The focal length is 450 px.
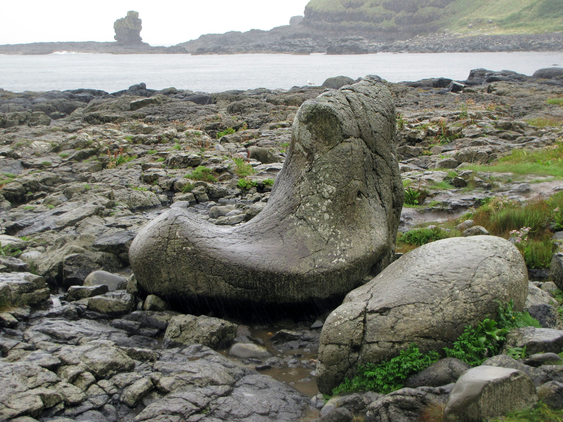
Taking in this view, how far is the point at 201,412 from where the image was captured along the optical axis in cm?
371

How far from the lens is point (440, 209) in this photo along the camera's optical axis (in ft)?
31.2

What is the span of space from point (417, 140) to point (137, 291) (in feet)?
42.4

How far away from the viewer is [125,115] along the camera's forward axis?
2403 cm

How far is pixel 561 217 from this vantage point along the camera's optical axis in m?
7.39

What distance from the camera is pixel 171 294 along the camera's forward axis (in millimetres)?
5757

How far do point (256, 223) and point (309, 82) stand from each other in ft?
143

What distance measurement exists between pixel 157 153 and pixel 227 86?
37101 millimetres

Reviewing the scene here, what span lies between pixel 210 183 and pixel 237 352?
7922 mm

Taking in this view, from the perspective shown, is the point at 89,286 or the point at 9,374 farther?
the point at 89,286

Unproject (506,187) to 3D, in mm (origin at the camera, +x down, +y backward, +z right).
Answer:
(-540, -10238, 5112)

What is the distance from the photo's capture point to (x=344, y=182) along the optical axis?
5751mm

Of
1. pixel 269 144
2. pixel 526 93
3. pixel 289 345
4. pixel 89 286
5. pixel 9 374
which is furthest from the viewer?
pixel 526 93

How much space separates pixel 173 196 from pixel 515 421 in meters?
10.3

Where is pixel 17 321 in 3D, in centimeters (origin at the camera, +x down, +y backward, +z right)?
(124, -507, -297)

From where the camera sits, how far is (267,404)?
395 cm

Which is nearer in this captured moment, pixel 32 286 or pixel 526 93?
pixel 32 286

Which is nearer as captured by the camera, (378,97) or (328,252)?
(328,252)

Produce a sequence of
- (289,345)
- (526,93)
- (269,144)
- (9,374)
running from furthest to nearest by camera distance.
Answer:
1. (526,93)
2. (269,144)
3. (289,345)
4. (9,374)

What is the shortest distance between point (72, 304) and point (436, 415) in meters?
4.64

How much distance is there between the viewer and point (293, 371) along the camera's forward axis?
4.74 metres

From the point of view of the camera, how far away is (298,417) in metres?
3.85

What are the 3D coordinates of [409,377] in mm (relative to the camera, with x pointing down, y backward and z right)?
(1425, -3847, 1094)
